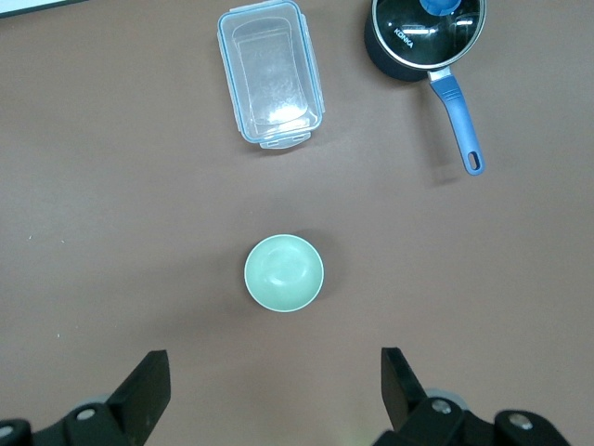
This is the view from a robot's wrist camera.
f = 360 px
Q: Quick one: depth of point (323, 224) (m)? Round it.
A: 0.65m.
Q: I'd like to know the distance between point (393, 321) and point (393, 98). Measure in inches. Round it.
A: That's roughly 16in.
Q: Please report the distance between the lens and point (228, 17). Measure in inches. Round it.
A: Somewhere near 21in.
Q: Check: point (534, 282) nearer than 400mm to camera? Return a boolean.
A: false
